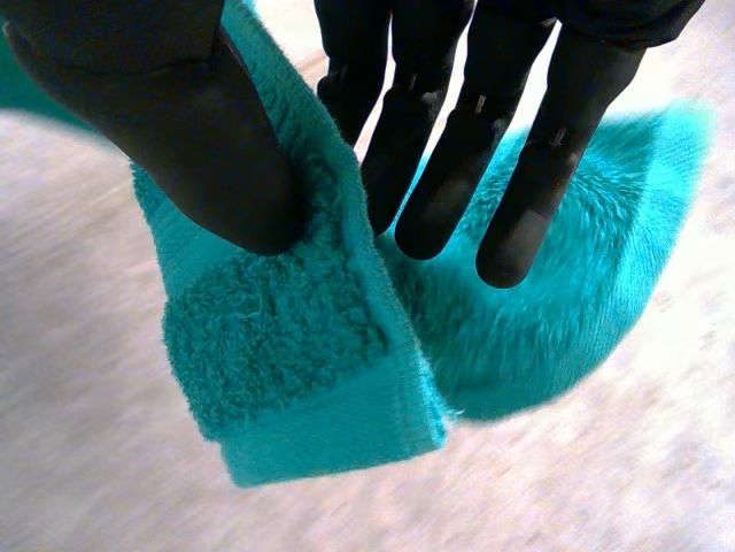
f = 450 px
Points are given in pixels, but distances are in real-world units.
Question: I'm wondering how far the point at [691, 457] is from the point at [620, 401]. Roughly is fine.
Answer: 92 mm

Question: Give an estimate of the distance between the point at [642, 414] and the point at [140, 284]. Roughly is fine.
Answer: 559 mm

Question: Distance of the point at [458, 519] relative to the point at [160, 399]? Roughly is fine.
Answer: 315 mm

